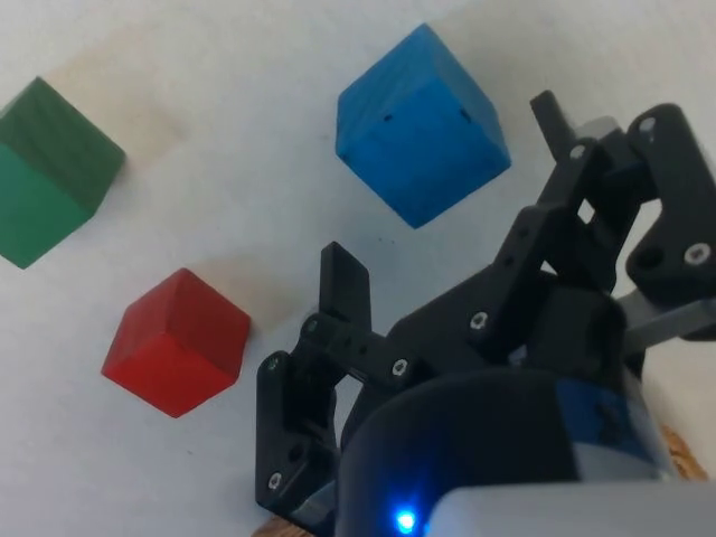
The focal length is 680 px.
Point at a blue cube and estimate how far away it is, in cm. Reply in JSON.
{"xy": [418, 134], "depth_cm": 25.3}
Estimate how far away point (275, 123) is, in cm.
30.6
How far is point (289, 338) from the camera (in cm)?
39.8
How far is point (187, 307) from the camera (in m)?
0.349
